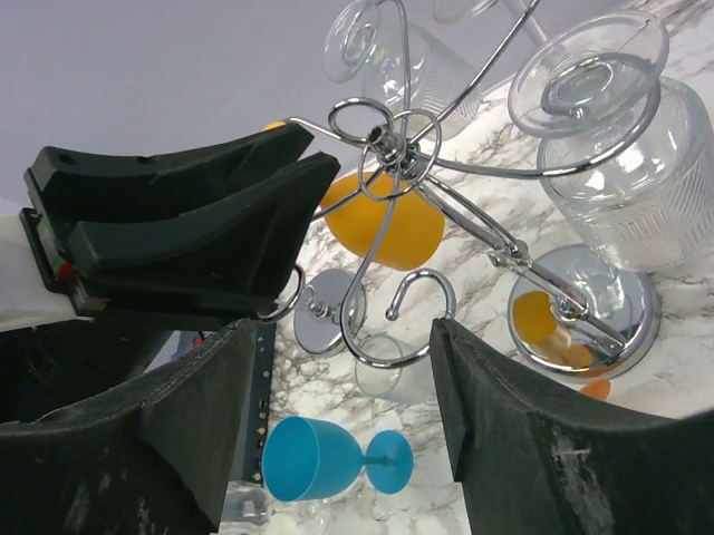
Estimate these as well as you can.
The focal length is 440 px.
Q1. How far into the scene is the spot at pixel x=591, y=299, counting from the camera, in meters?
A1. Around 0.448 meters.

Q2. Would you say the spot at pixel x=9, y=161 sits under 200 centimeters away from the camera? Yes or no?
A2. Yes.

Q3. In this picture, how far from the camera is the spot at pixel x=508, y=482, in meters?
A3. Around 0.076 meters.

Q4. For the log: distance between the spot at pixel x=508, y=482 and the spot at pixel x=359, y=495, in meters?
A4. Around 0.552 meters.

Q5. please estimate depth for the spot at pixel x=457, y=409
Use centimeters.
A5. Around 11.7 centimeters.

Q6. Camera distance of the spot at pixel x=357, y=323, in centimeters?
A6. Around 66.5 centimeters.

